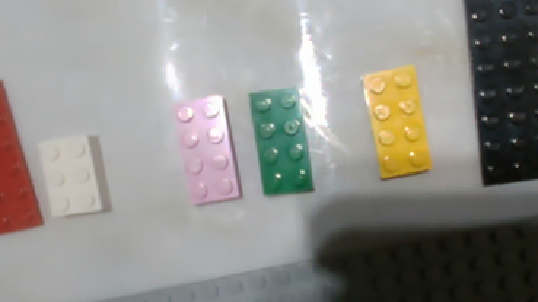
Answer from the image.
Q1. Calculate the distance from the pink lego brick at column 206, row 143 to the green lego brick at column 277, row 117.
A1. around 2.3 centimetres

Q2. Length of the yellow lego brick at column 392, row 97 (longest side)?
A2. around 3.2 centimetres

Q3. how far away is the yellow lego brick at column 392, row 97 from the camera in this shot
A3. around 20.2 centimetres

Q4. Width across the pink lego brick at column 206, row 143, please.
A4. around 1.6 centimetres

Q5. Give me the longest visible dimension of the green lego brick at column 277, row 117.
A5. around 3.2 centimetres

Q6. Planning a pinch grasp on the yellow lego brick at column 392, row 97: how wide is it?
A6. around 1.6 centimetres

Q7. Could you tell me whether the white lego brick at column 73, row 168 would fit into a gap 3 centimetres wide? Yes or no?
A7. yes

